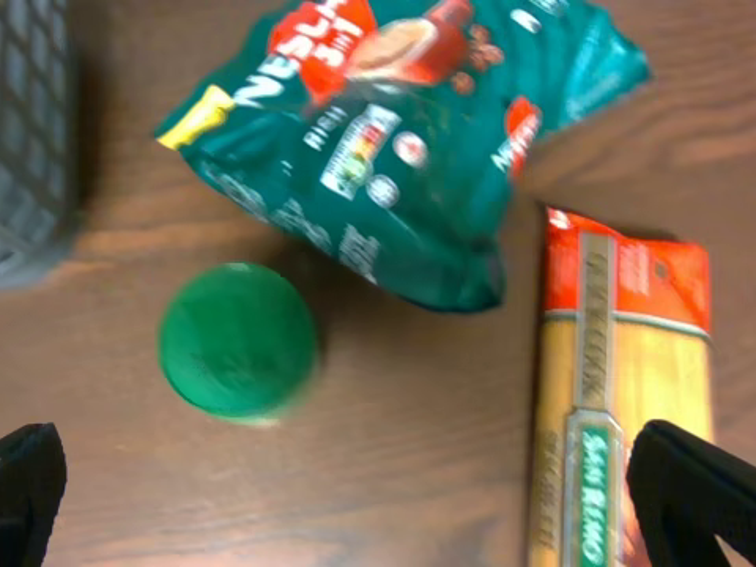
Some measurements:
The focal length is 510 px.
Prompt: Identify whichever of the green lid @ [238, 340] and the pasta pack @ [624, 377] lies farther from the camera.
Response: That's the pasta pack.

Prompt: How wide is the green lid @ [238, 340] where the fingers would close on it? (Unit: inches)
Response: Somewhere near 2.5 inches.

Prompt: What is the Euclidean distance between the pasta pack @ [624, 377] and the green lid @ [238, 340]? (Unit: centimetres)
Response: My estimate is 19.3 centimetres.

